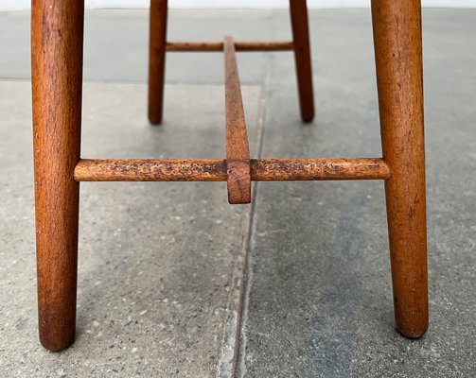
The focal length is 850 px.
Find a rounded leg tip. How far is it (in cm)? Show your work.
Pixel: (57, 343)
Edge pixels: (41, 343), (74, 341)
Size in pixels = sqrt((74 - 41)^2 + (343 - 341)^2) = 33 px
Physical size ≈ 2.4 cm
Depth = focal length * physical size / size in pixels = 850 * 2.4 / 33 = 61.8 cm
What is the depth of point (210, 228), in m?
0.785
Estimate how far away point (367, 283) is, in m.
0.697
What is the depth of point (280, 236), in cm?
76.8
